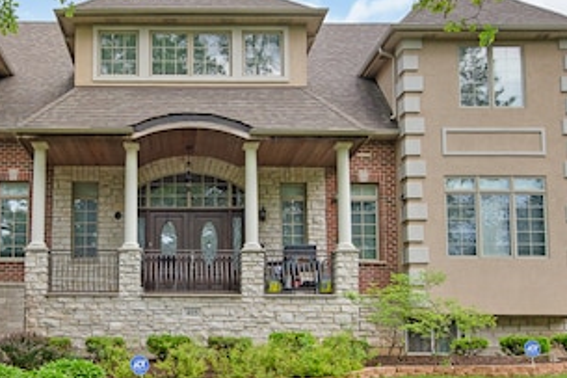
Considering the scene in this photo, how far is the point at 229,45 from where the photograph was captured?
1679cm

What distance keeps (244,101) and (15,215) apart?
5.29 meters

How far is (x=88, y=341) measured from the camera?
13220 mm

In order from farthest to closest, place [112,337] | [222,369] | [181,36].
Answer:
[181,36]
[112,337]
[222,369]

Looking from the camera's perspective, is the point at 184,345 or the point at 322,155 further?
the point at 322,155

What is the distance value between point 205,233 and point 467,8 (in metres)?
7.09

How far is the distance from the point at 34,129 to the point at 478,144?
28.5ft

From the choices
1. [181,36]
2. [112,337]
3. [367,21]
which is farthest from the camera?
[367,21]

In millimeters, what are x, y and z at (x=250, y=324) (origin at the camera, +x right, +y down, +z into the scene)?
(-625, 2435, 14638)

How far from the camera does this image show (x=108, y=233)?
1637cm

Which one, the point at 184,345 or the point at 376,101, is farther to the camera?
the point at 376,101

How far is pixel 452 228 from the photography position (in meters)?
16.4

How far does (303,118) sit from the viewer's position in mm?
15322

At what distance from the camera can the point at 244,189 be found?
54.4 ft

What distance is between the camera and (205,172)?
660 inches

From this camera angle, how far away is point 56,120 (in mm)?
14482

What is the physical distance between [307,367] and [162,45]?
8.13 metres

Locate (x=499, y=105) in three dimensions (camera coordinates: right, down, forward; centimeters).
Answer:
(429, -170, 1673)

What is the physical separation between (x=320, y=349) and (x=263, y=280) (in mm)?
3143

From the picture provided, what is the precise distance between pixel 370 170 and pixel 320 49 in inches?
165

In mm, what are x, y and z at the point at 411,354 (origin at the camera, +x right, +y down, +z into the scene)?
(2273, 2973, 15101)

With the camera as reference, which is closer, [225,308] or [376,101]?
[225,308]

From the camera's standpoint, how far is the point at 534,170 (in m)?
16.6
